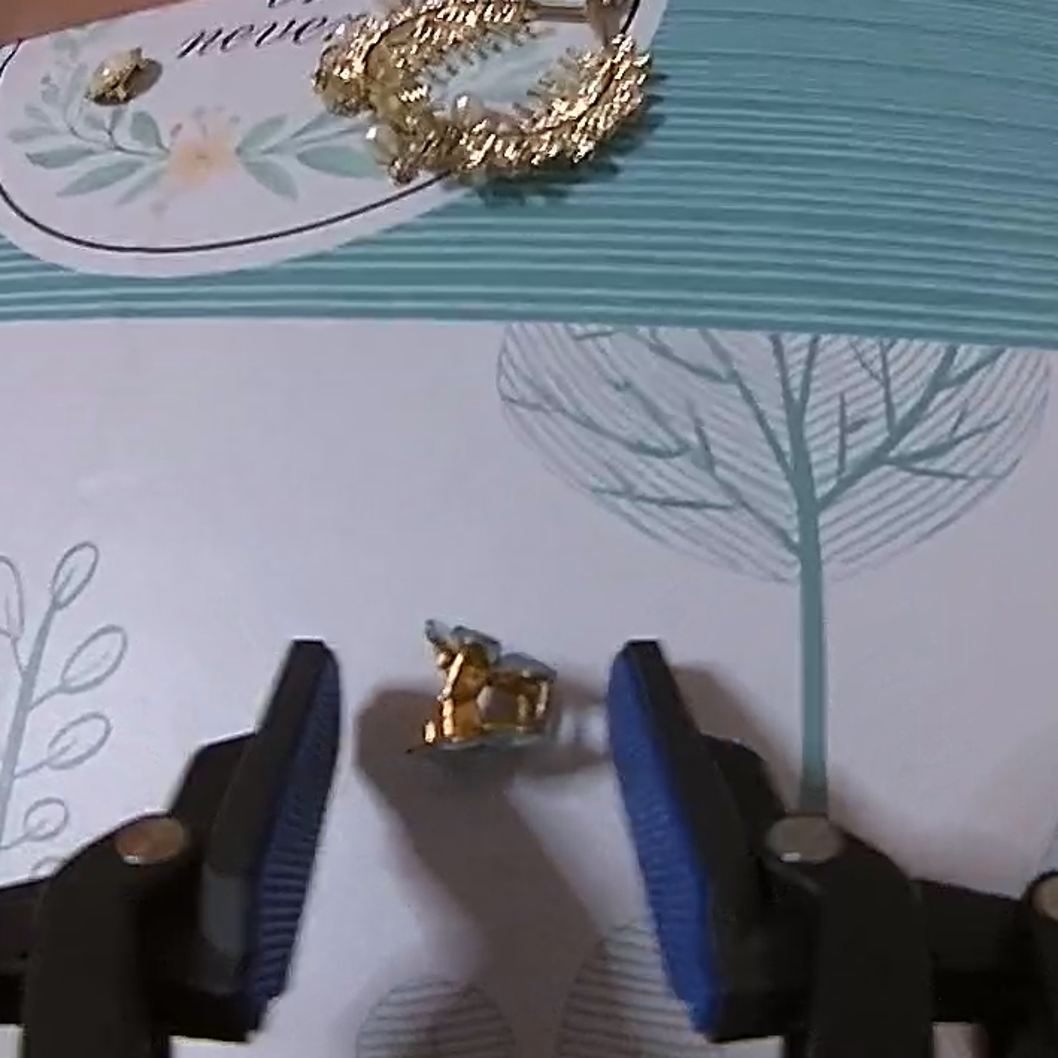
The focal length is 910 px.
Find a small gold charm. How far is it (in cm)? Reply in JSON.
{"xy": [482, 696], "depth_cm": 11.8}
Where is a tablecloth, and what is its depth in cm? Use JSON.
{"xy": [918, 566], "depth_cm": 13.0}
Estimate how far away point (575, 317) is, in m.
0.162
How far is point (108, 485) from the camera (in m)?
0.161
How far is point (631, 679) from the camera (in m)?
0.109
